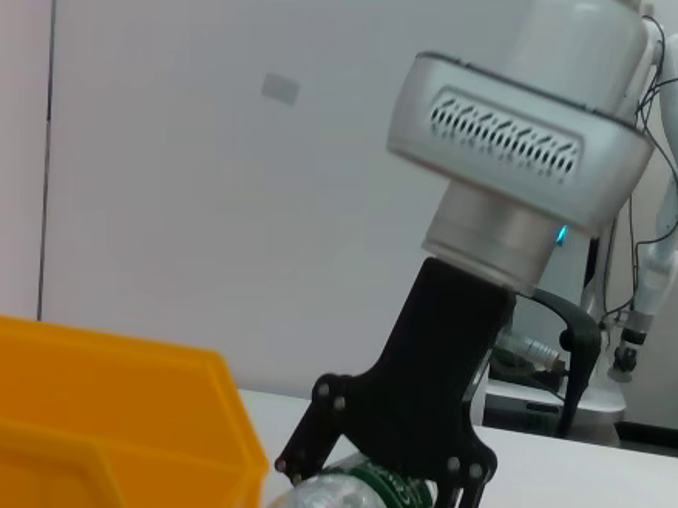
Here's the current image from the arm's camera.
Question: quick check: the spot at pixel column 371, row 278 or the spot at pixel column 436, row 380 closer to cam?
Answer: The spot at pixel column 436, row 380

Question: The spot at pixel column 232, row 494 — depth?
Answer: 48.2 cm

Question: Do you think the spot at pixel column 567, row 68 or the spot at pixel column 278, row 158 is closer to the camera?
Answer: The spot at pixel column 567, row 68

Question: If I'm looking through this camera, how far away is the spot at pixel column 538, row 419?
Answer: 238.4 cm

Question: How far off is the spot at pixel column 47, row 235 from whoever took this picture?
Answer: 82.4 cm

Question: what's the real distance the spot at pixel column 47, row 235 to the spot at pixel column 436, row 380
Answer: 49.3 cm

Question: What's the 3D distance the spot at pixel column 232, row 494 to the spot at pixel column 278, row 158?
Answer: 36.5 cm

